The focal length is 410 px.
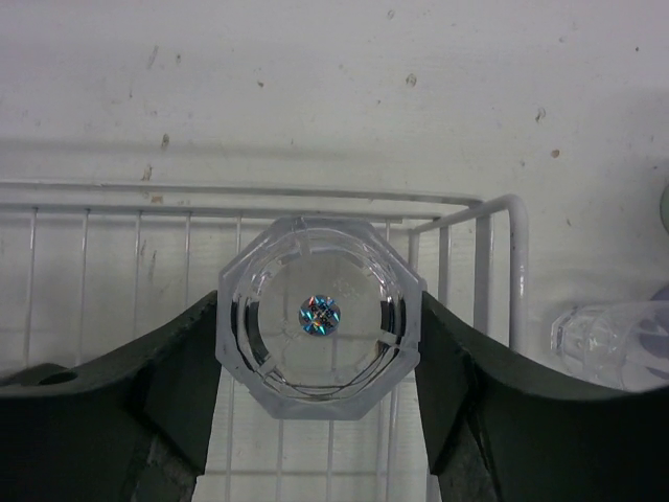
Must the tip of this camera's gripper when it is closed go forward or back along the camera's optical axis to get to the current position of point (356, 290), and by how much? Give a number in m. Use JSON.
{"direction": "back", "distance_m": 0.023}

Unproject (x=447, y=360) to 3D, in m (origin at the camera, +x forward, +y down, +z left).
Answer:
(0.084, 0.022, -0.022)

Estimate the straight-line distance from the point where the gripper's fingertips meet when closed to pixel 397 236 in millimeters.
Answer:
125

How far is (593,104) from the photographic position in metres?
0.273

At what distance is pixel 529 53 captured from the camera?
0.271 m

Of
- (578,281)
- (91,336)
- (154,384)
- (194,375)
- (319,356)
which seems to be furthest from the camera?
(578,281)

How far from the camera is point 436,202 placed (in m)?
0.264

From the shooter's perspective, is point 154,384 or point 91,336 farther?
point 91,336

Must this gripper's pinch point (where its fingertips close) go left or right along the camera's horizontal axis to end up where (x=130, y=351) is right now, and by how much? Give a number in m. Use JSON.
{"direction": "left", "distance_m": 0.042}

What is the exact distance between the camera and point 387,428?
10.12 inches

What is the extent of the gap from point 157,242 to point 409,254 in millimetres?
158

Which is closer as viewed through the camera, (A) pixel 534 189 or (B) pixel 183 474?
(B) pixel 183 474

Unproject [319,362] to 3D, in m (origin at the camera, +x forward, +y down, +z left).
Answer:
(0.123, 0.033, 0.007)

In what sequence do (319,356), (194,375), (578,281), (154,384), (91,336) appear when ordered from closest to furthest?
(154,384), (194,375), (319,356), (91,336), (578,281)

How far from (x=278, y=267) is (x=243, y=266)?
1.1 cm

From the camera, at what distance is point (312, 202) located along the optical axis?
0.259m

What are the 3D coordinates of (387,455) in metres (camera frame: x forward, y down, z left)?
(0.256, 0.127, -0.029)

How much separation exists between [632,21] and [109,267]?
383 millimetres

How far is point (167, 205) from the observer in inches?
9.92

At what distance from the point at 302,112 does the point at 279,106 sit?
0.050 ft

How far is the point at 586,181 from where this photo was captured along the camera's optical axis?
0.886 feet

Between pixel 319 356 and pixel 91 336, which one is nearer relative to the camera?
pixel 319 356

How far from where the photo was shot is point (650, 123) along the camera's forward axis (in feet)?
0.901

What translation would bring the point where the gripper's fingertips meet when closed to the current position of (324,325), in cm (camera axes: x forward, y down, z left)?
(-2.4, -0.3, -0.3)

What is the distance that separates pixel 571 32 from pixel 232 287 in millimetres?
290

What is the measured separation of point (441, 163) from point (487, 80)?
0.214ft

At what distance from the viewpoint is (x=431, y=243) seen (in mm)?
262
